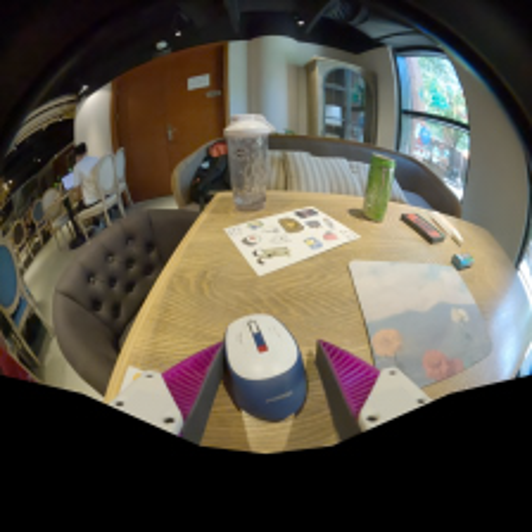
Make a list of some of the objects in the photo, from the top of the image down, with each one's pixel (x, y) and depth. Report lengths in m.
1. clear plastic tumbler: [248, 134]; 0.339 m
2. striped cushion: [276, 160]; 1.247 m
3. striped cushion: [305, 172]; 1.117 m
4. green can: [381, 176]; 0.360 m
5. black backpack: [212, 176]; 1.103 m
6. white sticker sheet: [288, 238]; 0.364 m

